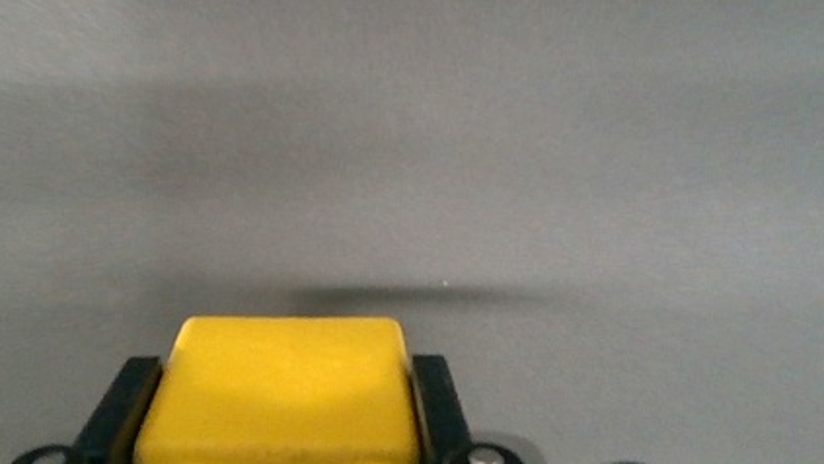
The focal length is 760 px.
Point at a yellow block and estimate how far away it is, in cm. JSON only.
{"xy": [277, 447], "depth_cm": 12.2}
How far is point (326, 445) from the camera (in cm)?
12.2
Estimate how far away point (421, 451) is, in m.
0.13
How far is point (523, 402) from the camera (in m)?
0.22
